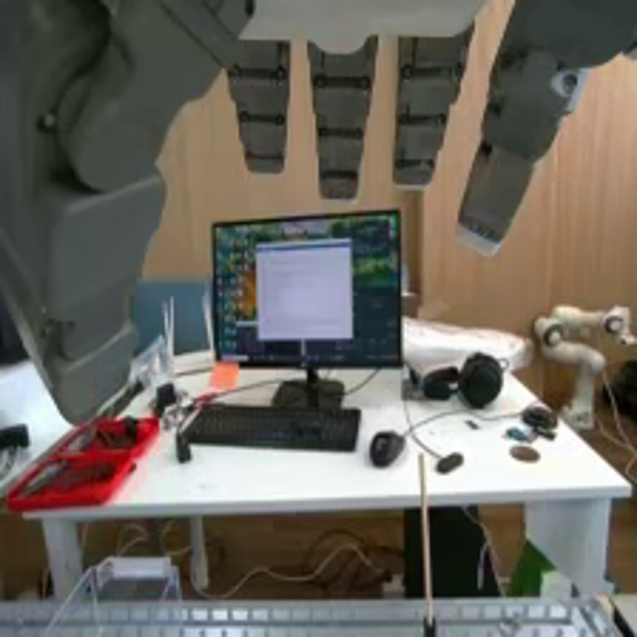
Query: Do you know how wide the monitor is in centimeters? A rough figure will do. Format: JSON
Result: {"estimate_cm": 53}
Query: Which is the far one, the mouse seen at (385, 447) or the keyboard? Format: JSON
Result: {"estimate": "keyboard"}
